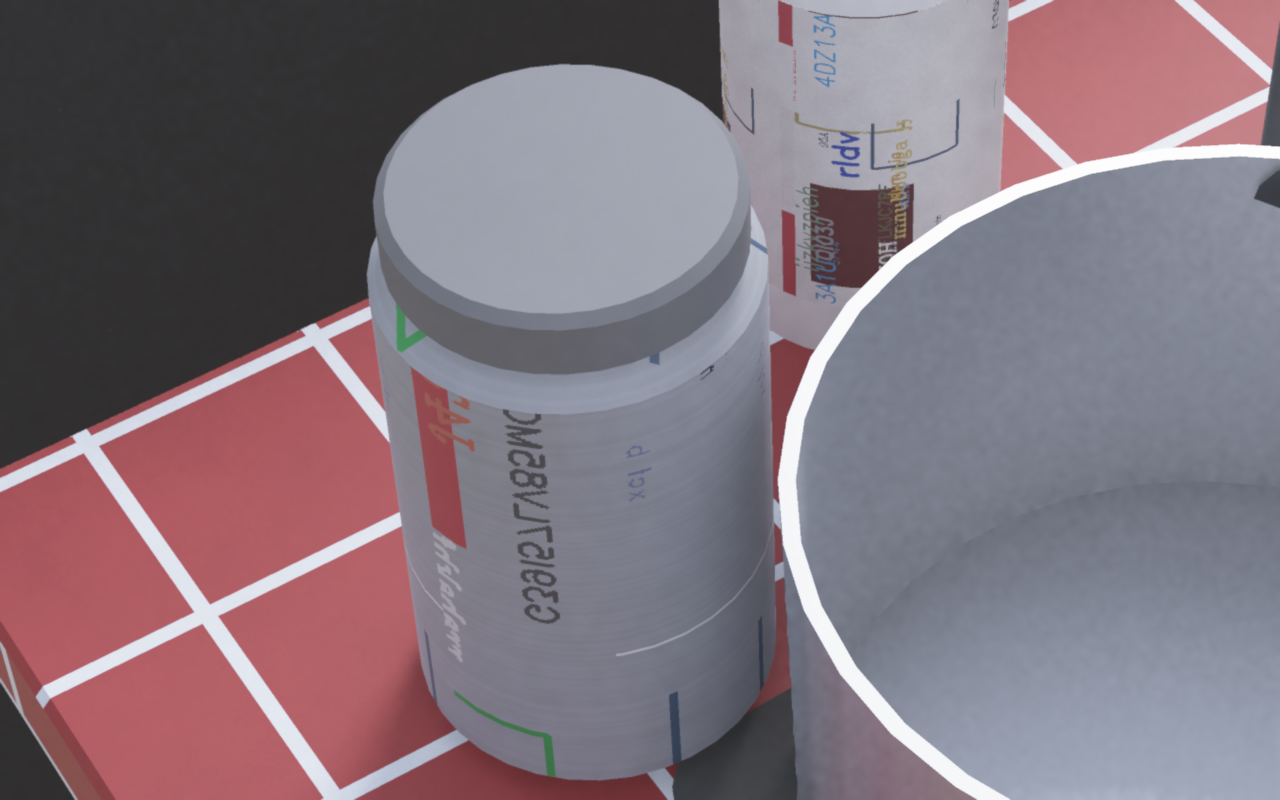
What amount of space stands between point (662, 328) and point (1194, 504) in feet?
0.562

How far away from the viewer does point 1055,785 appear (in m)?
0.677

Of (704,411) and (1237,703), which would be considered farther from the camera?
(1237,703)

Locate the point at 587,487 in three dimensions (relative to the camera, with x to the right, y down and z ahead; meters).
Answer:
(-0.009, 0.015, 0.616)

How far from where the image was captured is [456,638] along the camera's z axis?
0.664 metres

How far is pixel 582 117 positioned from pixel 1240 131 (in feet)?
0.771

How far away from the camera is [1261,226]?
0.674 meters

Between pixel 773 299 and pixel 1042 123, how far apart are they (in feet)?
0.297

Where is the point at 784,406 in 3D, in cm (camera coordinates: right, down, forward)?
(3.1, 0.1, 75.3)

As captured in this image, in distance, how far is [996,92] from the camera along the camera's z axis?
72.8 centimetres

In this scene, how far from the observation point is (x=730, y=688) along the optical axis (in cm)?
67.8

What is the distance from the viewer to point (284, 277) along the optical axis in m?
0.981

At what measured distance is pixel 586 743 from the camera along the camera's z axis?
2.203 feet

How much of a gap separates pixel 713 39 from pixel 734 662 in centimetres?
37.6

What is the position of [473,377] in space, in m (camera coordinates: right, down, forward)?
(-0.029, -0.004, 0.604)

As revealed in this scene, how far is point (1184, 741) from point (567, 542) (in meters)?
0.138

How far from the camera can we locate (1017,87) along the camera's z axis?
32.17 inches

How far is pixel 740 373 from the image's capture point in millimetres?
619

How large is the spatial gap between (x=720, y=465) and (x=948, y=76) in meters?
0.120

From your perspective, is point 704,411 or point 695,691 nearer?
point 704,411
